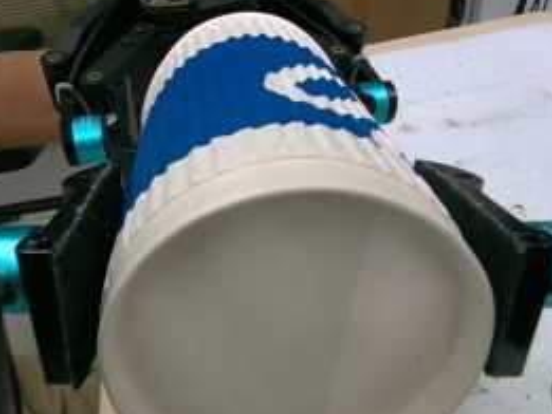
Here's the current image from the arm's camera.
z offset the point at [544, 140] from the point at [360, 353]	30.0 cm
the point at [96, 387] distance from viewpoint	32.3 cm
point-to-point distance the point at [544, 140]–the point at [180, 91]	36.6 cm
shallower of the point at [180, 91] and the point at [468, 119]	The point at [180, 91]
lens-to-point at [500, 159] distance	36.2 cm
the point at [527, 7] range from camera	119.6 cm
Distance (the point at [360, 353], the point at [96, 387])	30.5 cm
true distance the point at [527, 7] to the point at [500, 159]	104.7 cm
